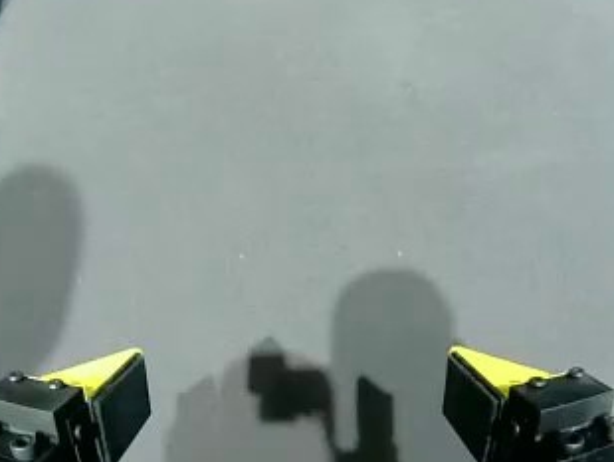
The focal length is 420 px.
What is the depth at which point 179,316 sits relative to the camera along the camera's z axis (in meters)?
0.25

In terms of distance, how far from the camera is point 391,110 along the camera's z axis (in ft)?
0.95

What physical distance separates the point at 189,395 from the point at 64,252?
136 mm

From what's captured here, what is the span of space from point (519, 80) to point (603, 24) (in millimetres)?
161

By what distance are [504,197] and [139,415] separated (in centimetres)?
25.6

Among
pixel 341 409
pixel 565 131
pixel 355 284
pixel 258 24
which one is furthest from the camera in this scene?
pixel 258 24

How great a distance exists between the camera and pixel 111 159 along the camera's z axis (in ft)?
0.94

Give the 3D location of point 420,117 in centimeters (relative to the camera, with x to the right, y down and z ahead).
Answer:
(8.2, -8.1, 28.8)

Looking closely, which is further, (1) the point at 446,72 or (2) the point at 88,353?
(1) the point at 446,72

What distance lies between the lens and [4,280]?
0.859 ft

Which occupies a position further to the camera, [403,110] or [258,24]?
[258,24]

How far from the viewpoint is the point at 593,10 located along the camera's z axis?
0.32 m

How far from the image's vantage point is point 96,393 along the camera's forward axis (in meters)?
0.08

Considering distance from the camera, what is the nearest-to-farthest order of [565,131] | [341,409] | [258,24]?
[341,409] < [565,131] < [258,24]

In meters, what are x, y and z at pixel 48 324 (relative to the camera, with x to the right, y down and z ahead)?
(-0.181, 0.068, 0.252)

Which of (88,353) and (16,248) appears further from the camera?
(16,248)

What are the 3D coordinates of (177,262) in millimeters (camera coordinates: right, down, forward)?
(-84, 21, 263)

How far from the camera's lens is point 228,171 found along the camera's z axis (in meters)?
0.28

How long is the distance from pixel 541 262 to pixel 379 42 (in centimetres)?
20.8

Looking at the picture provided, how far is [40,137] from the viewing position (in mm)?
297

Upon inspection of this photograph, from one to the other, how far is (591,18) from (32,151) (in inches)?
21.48

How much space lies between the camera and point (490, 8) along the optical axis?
0.32m

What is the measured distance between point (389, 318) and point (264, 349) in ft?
0.25
